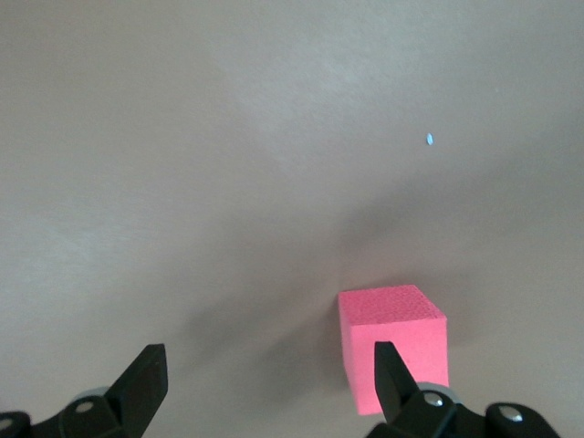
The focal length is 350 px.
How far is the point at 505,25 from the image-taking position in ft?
0.790

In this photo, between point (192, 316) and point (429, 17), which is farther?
point (192, 316)

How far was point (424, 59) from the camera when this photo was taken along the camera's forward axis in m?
0.245

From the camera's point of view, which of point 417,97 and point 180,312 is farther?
point 180,312

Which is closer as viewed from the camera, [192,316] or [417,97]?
[417,97]

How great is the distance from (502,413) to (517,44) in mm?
249

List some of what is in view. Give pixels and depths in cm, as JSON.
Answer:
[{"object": "cube", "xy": [416, 345], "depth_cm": 21.7}]

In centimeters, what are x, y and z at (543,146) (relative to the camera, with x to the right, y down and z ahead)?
(18.1, -5.4, 25.3)

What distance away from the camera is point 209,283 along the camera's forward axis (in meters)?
0.274

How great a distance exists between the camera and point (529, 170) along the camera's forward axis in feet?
0.842

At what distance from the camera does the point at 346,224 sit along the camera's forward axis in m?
0.265

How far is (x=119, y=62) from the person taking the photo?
9.80 inches

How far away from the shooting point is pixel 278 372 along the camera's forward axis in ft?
0.937

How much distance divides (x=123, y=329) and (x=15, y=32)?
0.757ft

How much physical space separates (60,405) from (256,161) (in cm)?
26.2

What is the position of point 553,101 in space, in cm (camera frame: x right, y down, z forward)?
(18.4, -8.4, 24.8)

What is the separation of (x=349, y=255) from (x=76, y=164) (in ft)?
0.707

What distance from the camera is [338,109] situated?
252 millimetres
